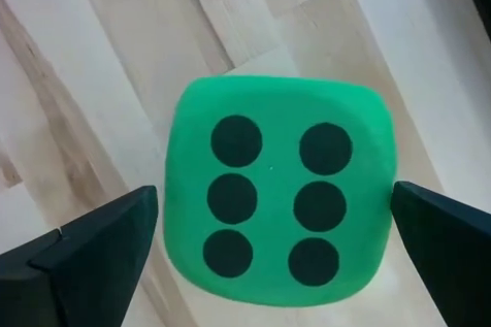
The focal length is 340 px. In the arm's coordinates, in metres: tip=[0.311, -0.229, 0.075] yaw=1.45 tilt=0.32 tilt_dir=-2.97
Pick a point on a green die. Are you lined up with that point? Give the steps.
Green die: at (281, 161)
Where the gripper would land: (282, 203)
Gap right in the picture ≈ -0.001 m
Gap up in the picture ≈ 0.015 m
Picture right, in the arm's axes = (cos(yaw), sin(yaw)) = (cos(1.45), sin(1.45)) = (0.121, 0.993)
Picture up, in the arm's axes = (-sin(yaw), cos(yaw)) = (-0.993, 0.121)
Move = gap right × picture right + gap up × picture up = -0.001 × (0.121, 0.993) + 0.015 × (-0.993, 0.121) = (-0.015, 0.001) m
Target = tip + move = (0.311, -0.229) + (-0.015, 0.001) = (0.296, -0.228) m
Length of the move = √((-0.015)² + 0.001²) = 0.015 m
Lined up (within 0.02 m)? 0.015 < 0.02, so yes
